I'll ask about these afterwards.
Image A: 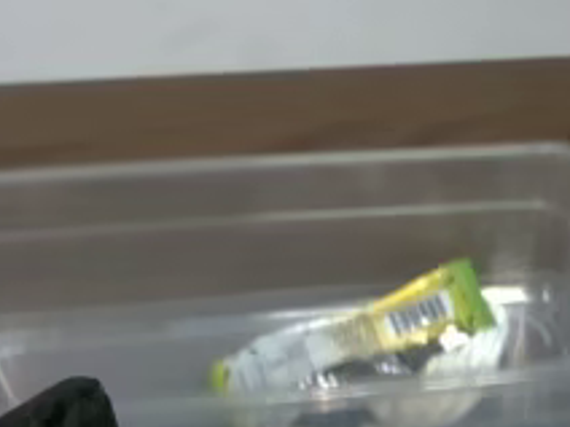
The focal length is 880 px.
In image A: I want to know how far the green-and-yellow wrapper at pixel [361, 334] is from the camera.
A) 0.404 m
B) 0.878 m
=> A)
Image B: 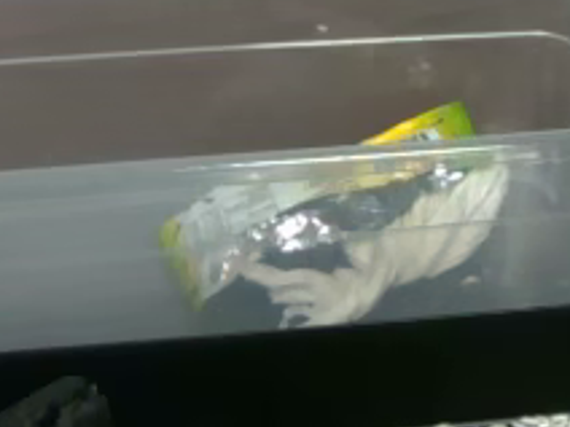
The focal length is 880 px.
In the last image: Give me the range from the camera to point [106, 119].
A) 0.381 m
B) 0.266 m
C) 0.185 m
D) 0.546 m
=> A)
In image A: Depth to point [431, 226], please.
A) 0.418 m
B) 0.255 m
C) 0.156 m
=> A)
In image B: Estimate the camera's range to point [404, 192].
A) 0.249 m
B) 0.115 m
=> A)
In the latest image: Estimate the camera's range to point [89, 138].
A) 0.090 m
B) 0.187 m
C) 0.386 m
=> C)
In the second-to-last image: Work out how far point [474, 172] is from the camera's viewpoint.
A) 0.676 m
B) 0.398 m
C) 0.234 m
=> B)
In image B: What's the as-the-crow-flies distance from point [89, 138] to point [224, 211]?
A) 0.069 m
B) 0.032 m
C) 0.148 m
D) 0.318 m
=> C)
